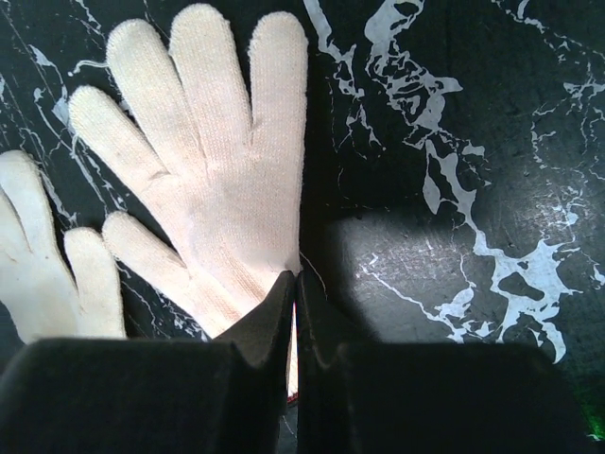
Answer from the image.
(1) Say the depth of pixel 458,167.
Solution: approximately 14.5 centimeters
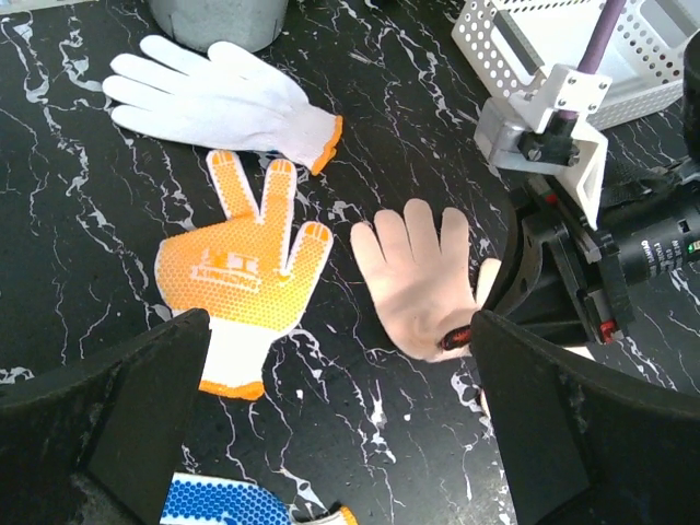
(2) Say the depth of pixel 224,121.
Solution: approximately 40.3 centimeters
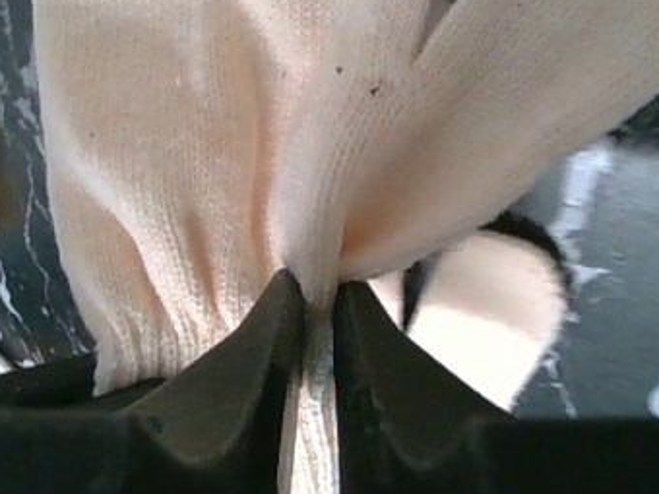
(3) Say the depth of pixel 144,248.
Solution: approximately 15.1 centimeters
